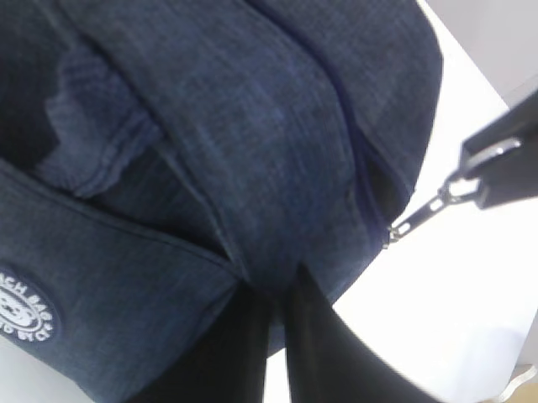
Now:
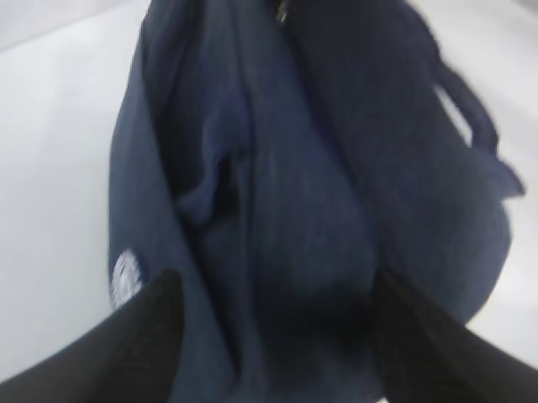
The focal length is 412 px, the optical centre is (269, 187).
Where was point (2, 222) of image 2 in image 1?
out of view
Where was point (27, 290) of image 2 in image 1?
out of view
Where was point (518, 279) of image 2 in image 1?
[417, 273]
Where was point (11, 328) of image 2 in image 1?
out of view
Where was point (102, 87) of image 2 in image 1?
out of view
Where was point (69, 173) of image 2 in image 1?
out of view
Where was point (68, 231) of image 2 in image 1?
out of view
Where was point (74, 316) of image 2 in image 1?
out of view
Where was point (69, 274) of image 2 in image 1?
out of view
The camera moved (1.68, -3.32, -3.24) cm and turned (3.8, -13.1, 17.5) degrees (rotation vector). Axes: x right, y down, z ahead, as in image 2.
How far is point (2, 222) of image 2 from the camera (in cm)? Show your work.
In image 1: out of view, so can't triangulate
Depth by eye: about 29.3 cm
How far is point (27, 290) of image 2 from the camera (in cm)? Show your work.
In image 1: out of view, so can't triangulate
Depth by eye: about 26.9 cm
